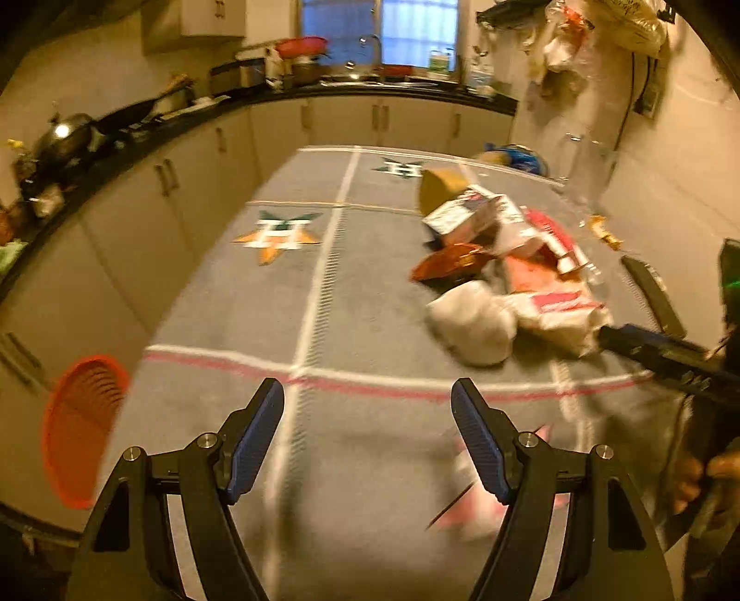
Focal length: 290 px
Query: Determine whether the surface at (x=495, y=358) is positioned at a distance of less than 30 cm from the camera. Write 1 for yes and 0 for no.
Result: 1
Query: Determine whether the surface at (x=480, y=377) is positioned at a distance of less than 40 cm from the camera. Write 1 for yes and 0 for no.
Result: 1
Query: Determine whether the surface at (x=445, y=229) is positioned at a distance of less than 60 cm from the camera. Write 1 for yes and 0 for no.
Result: 1
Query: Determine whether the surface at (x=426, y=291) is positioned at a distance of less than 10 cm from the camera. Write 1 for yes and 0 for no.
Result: 0
